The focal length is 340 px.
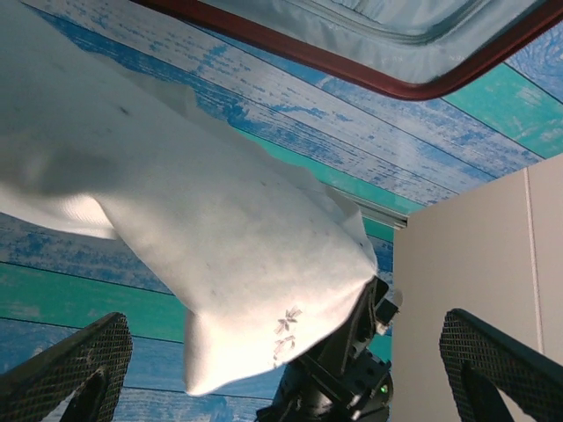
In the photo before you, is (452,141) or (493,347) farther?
(452,141)

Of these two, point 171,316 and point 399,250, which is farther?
point 399,250

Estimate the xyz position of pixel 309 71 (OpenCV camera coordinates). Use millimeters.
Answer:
(40, -216, 528)

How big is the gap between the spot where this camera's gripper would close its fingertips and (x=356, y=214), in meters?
0.181

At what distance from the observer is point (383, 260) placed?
3.025ft

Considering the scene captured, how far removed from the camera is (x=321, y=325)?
0.638 ft

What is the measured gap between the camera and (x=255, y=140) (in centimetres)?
71.7

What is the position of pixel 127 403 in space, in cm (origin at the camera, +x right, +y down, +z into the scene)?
(-26.4, 32.6, 57.5)

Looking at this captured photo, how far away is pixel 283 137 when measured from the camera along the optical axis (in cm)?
69.6

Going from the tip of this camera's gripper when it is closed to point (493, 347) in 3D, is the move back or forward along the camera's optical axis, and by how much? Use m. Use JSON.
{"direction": "back", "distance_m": 0.024}

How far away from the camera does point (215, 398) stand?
25.23 inches

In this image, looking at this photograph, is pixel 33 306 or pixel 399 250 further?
pixel 399 250

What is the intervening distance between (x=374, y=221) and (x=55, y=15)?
79.1cm

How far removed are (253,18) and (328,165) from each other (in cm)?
47.8

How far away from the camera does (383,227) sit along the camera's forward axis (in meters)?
0.952

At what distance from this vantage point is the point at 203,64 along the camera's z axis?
1.776ft

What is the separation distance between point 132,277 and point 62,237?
0.135 meters

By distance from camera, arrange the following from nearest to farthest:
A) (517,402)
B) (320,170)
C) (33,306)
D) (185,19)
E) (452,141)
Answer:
(517,402) < (185,19) < (33,306) < (452,141) < (320,170)

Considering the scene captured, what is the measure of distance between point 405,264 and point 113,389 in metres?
0.947

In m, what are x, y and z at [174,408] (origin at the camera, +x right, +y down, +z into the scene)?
(-0.193, 0.351, 0.606)

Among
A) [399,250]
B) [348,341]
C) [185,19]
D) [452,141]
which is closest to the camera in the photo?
[348,341]

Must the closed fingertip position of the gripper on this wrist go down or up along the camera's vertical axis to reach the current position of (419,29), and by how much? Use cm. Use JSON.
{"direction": "up", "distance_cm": 20.9}

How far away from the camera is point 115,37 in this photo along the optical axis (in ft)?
1.667

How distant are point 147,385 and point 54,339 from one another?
0.170 m

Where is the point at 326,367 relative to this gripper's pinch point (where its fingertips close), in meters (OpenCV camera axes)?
(0.034, 0.089, 0.173)

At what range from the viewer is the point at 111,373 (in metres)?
0.086

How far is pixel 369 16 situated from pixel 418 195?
0.608 m
